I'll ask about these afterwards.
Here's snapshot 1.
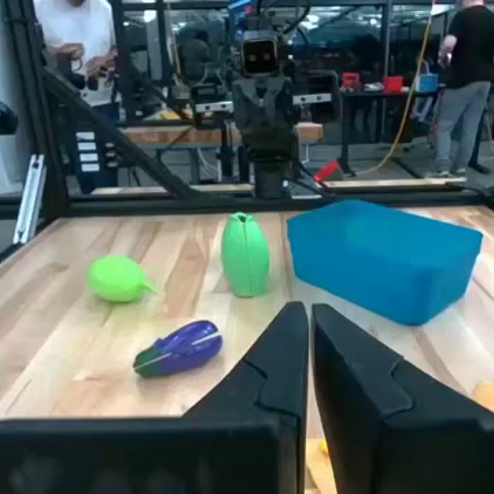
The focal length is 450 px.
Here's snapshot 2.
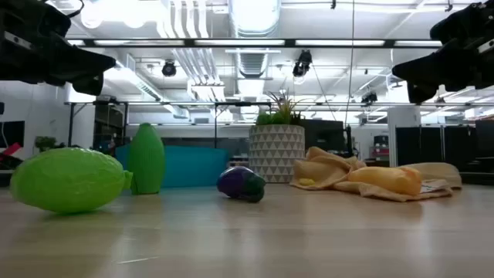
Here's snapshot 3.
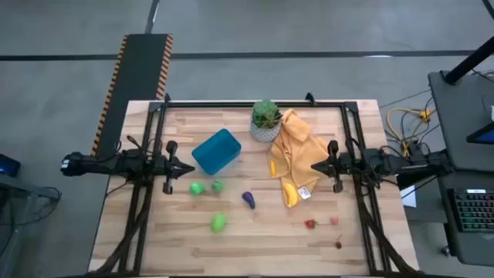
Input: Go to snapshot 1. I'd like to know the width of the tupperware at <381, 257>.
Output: roughly 196 mm
